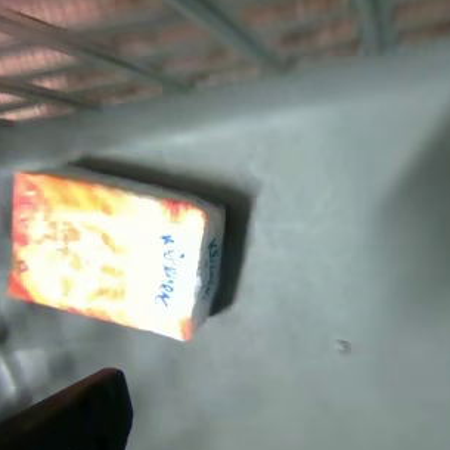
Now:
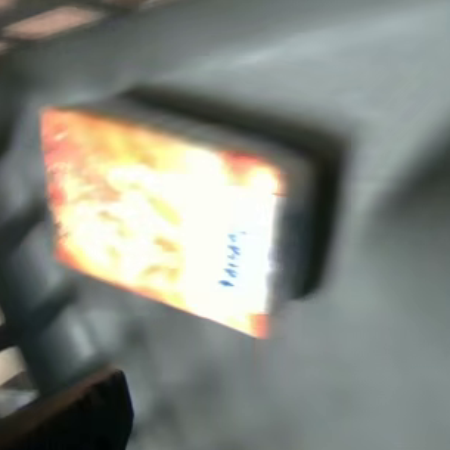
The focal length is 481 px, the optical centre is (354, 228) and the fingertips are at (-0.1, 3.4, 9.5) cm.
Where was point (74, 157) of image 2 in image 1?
[42, 207]
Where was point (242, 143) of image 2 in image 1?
[176, 196]
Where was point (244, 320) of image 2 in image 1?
[175, 326]
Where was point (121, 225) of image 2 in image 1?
[76, 258]
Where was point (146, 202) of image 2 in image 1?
[100, 240]
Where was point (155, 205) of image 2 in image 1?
[107, 241]
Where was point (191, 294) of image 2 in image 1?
[131, 310]
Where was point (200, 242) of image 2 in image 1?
[142, 267]
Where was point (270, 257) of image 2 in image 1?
[198, 275]
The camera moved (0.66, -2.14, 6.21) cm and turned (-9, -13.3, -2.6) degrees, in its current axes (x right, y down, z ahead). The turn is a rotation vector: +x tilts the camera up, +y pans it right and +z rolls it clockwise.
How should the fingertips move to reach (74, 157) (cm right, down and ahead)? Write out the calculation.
Match in image 1: (42, 207)
Lens distortion: small
Corrected for the turn = (42, 207) rotated by (9, 13.3, 2.6) degrees = (180, 126)
Disparity in x = 180 − 74 = 106 px
Pixels from centre = 180 − 354 = -174 px
Depth = (focal length × move right − pixels from centre × move ahead) ÷ disparity = (481 × 0.66 − (-174) × 6.21) ÷ 106 = (317.46 − (-1080.54)) ÷ 106 = 1398 ÷ 106 = 13.2 cm
Right of the camera = (x − centre x) × depth ÷ focal length = (74 − 354) × 13.2 ÷ 481 = -7.7 cm
Down from the camera = (y − centre y) × depth ÷ focal length = (157 − 228) × 13.2 ÷ 481 = -1.9 cm
Offset = (right, down, depth) − fingertips = (-7.7, -1.9, 13.2) − (-0.1, 3.4, 9.5) = (-7.6, -5.3, 3.7) cm
Between the fingers? no
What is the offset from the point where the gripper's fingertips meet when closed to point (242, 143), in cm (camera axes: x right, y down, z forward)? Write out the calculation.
Match in image 1: (176, 196)
Lens distortion: small
Corrected for the turn = (176, 196) rotated by (9, 13.3, 2.6) degrees = (296, 117)
Disparity in x = 296 − 242 = 54 px
Pixels from centre = 296 − 354 = -58 px
Depth = (focal length × move right − pixels from centre × move ahead) ÷ disparity = (481 × 0.66 − (-58) × 6.21) ÷ 54 = (317.46 − (-360.18)) ÷ 54 = 677.64 ÷ 54 = 12.5 cm
Right of the camera = (x − centre x) × depth ÷ focal length = (242 − 354) × 12.5 ÷ 481 = -2.9 cm
Down from the camera = (y − centre y) × depth ÷ focal length = (143 − 228) × 12.5 ÷ 481 = -2.2 cm
Offset = (right, down, depth) − fingertips = (-2.9, -2.2, 12.5) − (-0.1, 3.4, 9.5) = (-2.8, -5.6, 3.0) cm
Between the fingers? no
